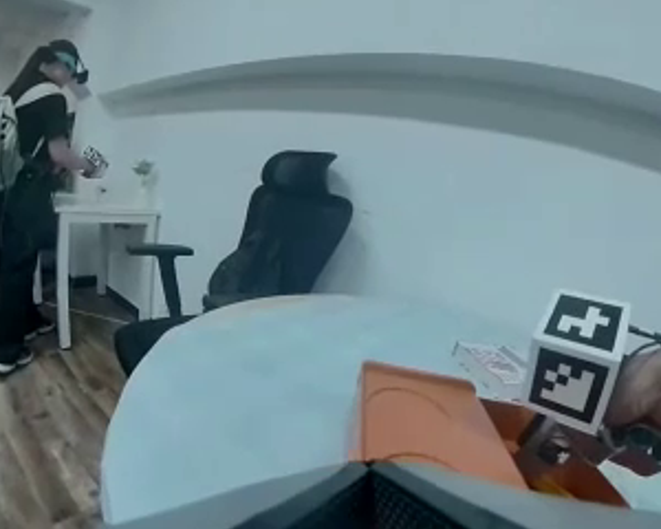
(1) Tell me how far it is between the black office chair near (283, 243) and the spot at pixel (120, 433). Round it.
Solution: approximately 35 in
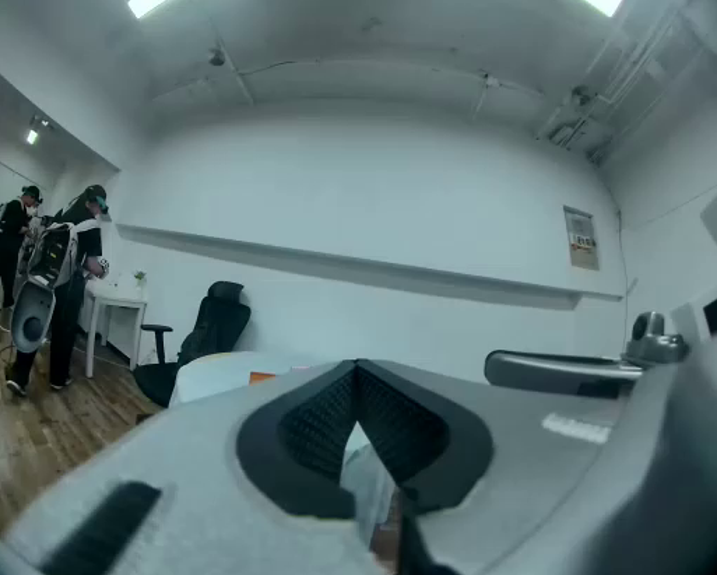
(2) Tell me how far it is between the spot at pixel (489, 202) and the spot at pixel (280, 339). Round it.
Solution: approximately 74 in
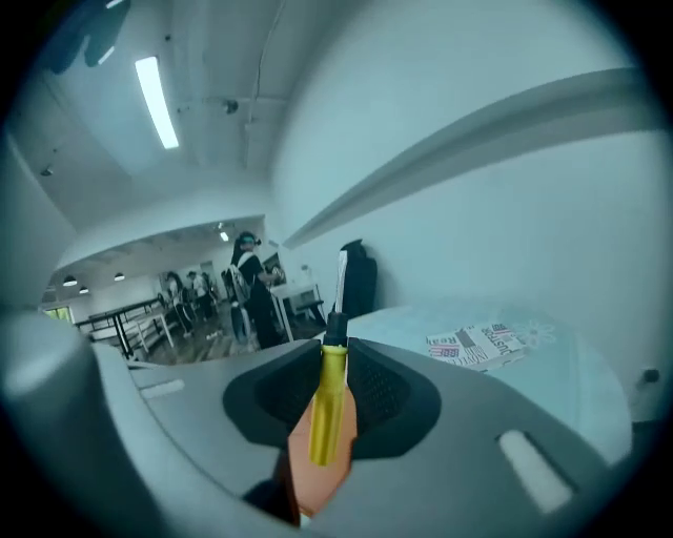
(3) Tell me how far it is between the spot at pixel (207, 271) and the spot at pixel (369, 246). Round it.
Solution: approximately 214 in
